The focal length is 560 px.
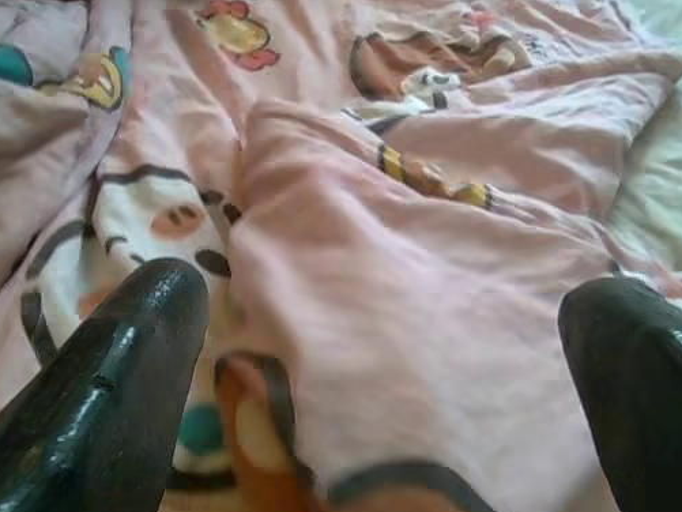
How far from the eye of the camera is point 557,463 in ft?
0.683

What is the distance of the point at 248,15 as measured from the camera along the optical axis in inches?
22.35

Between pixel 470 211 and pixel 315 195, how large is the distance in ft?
0.284

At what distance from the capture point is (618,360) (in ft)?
0.268

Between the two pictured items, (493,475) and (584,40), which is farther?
(584,40)

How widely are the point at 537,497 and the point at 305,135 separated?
22.6cm

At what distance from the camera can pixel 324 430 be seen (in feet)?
0.630

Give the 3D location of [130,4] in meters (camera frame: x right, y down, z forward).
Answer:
(-0.203, -0.241, 0.524)

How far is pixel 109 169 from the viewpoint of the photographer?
340 millimetres

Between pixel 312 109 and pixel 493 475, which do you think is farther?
pixel 312 109

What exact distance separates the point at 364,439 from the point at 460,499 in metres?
0.040

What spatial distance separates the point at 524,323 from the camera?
0.254 metres

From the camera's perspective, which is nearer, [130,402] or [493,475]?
[130,402]

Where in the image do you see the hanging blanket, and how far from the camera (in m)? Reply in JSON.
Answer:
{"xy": [449, 285], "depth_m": 0.257}

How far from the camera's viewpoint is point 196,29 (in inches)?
20.57

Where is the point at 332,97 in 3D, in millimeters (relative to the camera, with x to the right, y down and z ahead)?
(-8, -136, 470)

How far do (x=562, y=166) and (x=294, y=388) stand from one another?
25.8 centimetres

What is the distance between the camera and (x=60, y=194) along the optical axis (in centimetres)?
31.3
